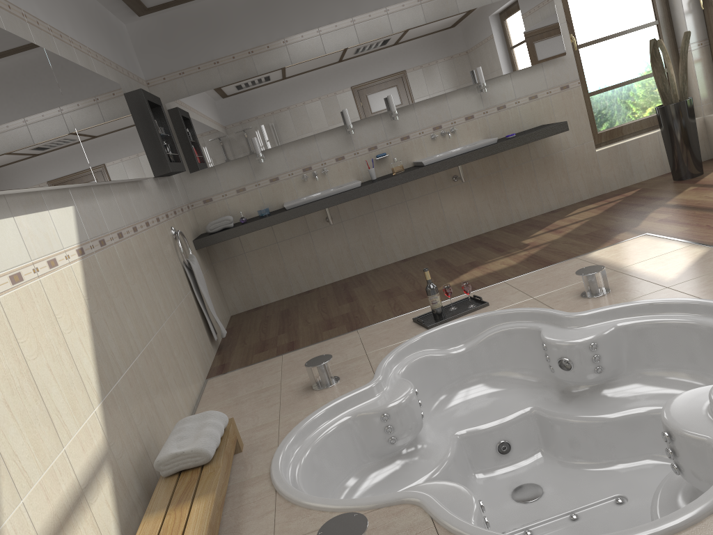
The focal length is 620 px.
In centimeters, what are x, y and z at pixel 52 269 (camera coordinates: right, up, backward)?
(-110, -1, -223)

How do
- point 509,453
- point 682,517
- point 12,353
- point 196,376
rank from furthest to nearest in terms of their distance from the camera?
point 196,376 → point 509,453 → point 12,353 → point 682,517

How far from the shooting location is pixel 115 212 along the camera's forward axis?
10.4 ft

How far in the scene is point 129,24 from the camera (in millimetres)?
5081

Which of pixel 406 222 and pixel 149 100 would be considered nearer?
pixel 149 100

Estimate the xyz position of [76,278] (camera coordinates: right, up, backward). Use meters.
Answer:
(-1.10, -0.04, -2.42)

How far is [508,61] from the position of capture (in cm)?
537

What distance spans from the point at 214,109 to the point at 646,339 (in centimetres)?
381

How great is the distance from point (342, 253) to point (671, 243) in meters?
2.75

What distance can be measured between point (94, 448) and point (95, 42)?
2831 millimetres

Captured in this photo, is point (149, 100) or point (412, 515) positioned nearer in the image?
point (412, 515)

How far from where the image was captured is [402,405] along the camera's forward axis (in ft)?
9.34

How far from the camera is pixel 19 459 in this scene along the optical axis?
65.1 inches

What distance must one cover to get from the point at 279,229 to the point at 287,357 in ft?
6.17

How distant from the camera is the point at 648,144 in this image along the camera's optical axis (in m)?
5.71

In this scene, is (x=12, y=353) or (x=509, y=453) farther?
(x=509, y=453)

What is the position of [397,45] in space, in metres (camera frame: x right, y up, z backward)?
(0.35, 1.89, -5.25)

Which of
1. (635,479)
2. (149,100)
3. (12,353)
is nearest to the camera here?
(12,353)

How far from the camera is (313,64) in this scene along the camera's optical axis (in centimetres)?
520

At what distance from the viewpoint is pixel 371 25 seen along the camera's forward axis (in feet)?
17.3

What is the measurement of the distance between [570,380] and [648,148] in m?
3.61

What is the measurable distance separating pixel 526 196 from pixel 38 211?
14.4 feet

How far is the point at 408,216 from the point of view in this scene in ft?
18.3
